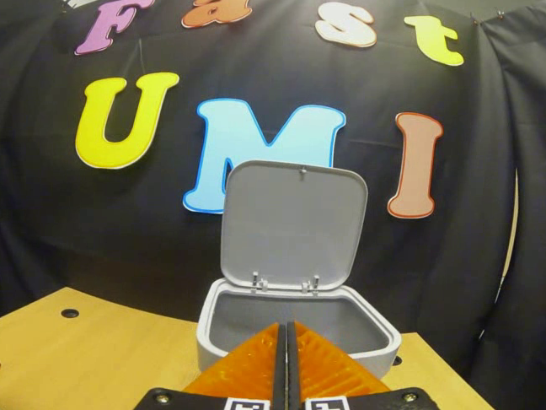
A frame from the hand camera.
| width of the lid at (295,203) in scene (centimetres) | 18.5 |
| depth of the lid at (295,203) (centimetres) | 33.6 |
